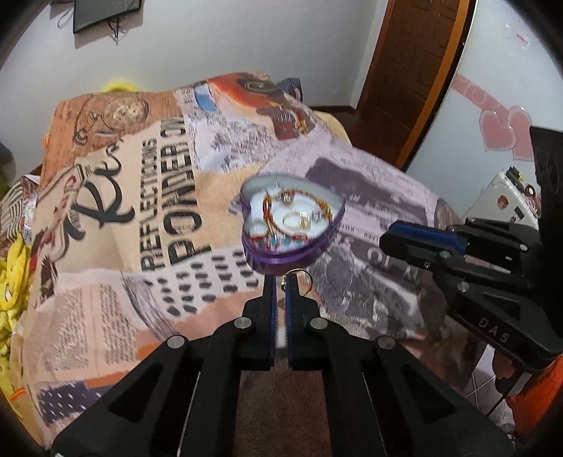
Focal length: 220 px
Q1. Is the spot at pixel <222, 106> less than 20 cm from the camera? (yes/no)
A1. no

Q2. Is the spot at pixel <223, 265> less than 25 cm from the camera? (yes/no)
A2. yes

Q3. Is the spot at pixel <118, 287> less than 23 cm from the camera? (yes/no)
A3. yes

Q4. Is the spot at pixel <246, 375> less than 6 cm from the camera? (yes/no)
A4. no

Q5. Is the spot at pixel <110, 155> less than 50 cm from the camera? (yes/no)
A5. yes

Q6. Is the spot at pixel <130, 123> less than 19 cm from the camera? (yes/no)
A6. no

